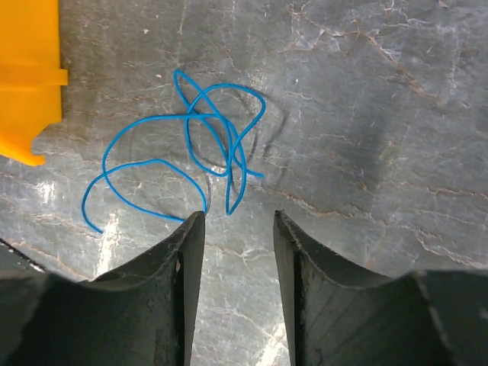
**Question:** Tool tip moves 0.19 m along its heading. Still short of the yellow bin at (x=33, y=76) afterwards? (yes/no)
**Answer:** no

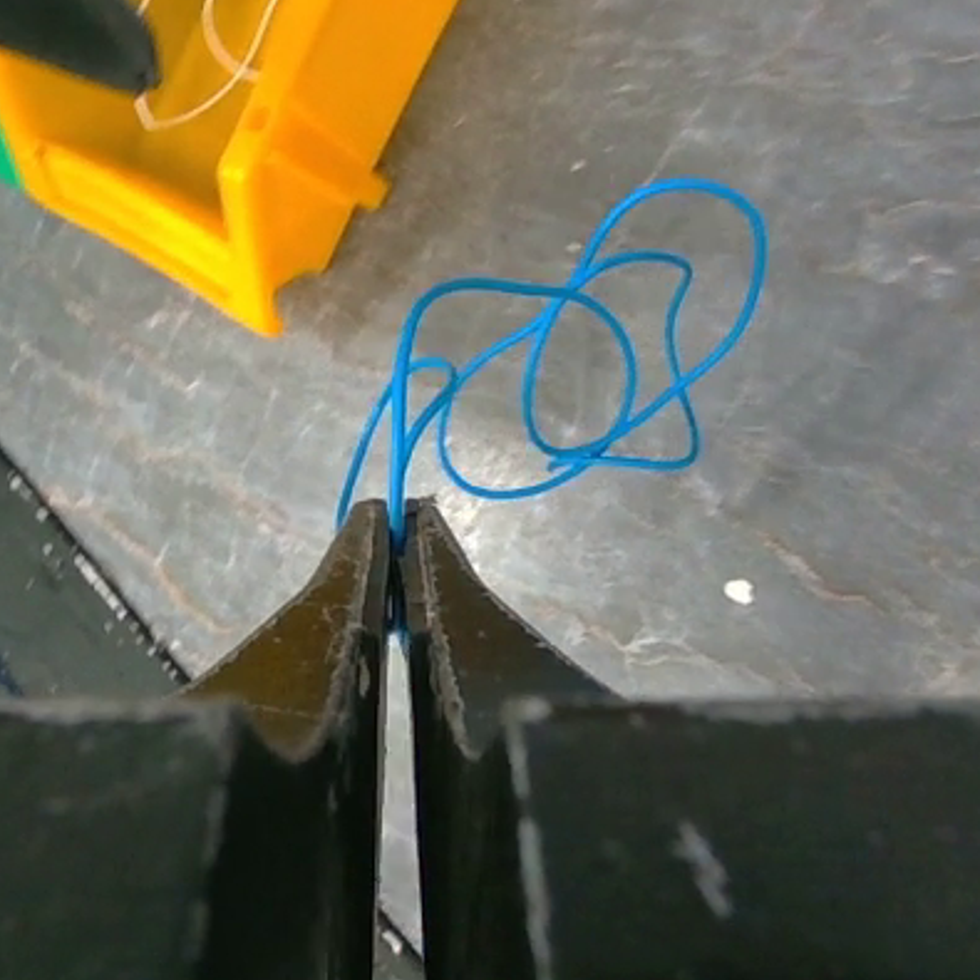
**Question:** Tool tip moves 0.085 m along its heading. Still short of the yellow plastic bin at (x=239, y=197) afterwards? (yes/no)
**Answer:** yes

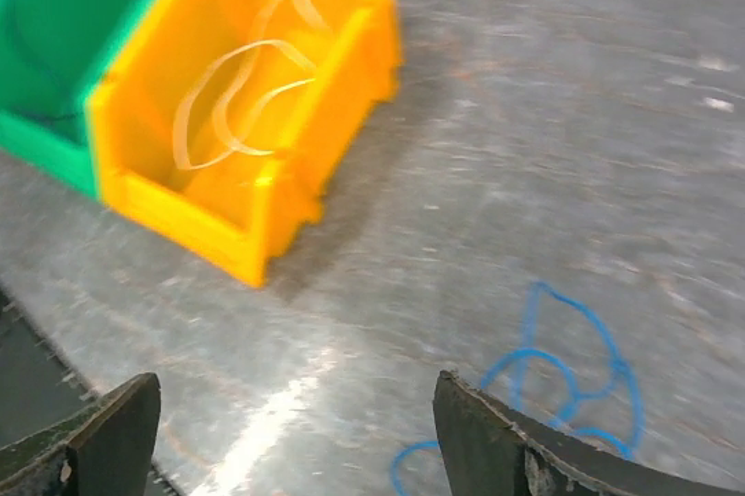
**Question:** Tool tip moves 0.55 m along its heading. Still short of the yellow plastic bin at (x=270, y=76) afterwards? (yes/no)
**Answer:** no

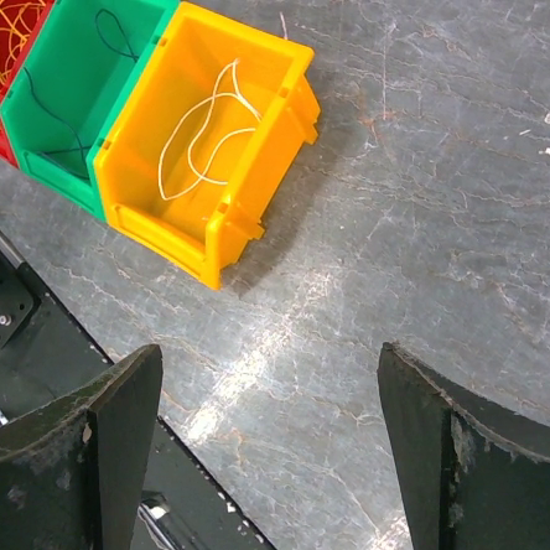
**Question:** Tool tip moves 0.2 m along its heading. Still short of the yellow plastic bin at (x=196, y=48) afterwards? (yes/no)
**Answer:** yes

